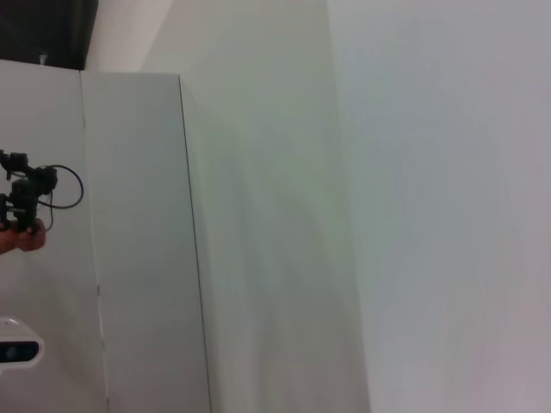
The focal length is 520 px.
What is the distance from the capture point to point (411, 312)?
2.569 ft

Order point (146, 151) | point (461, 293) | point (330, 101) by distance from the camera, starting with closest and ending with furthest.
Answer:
point (461, 293) < point (330, 101) < point (146, 151)

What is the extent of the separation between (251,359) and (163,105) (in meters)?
1.175

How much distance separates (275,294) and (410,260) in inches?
25.29

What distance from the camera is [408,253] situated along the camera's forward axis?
78.0cm

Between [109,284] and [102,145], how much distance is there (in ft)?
1.809

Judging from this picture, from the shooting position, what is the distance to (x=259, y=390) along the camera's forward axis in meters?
1.488

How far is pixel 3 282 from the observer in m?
1.849

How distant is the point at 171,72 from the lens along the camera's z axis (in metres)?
2.296

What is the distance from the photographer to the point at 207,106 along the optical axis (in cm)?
187.1

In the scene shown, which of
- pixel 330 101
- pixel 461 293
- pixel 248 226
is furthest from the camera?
pixel 248 226

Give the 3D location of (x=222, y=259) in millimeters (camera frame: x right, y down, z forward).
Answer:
(-200, 175, 1775)

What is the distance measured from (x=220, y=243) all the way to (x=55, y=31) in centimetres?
502.0

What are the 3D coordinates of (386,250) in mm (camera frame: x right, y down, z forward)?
(167, 68, 832)

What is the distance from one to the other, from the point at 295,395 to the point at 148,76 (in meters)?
1.503

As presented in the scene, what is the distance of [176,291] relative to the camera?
2.044 metres

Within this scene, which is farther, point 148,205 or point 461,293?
point 148,205

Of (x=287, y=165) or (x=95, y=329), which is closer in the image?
(x=287, y=165)

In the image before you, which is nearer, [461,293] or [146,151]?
[461,293]

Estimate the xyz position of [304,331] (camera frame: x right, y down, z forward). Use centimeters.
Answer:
(5.3, 28.7, 121.0)

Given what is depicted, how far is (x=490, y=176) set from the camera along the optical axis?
2.048 ft

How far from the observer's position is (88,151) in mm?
2062

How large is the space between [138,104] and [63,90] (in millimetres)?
287
